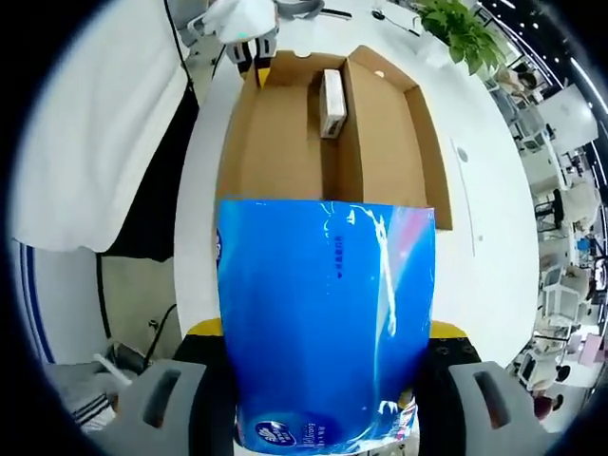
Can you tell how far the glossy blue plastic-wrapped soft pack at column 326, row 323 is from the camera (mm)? 67 mm
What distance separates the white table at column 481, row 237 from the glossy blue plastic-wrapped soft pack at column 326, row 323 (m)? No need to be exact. 0.48 m
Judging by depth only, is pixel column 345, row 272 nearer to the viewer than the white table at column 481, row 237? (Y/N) Y
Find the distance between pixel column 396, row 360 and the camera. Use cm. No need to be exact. 7 cm
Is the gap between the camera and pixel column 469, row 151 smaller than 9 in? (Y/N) N
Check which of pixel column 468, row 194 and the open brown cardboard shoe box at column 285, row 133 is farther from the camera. pixel column 468, row 194
